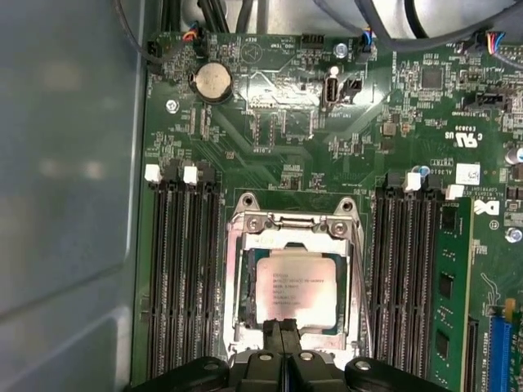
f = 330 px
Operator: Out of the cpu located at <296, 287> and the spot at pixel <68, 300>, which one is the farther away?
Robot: The cpu located at <296, 287>
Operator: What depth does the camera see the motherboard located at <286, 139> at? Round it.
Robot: 18 centimetres
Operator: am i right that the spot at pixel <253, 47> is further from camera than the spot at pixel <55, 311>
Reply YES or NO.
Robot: YES
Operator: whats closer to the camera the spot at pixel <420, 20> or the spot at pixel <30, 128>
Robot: The spot at pixel <30, 128>
